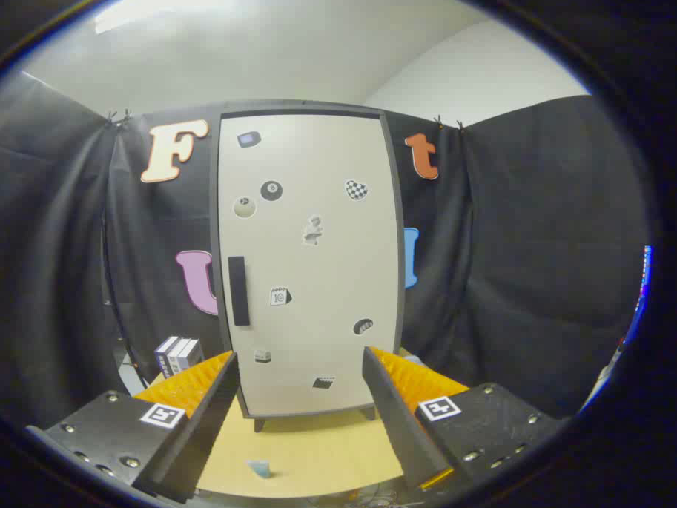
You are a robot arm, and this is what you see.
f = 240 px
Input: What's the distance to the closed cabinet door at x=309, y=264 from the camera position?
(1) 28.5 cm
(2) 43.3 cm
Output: 2
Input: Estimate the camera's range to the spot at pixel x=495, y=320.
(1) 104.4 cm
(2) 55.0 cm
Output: 1
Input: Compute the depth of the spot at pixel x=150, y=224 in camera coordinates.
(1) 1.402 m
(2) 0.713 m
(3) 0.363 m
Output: 2
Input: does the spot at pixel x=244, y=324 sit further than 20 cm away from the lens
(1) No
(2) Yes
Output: 2
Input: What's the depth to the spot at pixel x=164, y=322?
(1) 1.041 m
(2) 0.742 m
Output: 2
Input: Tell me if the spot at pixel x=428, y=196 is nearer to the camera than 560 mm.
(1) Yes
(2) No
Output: 2
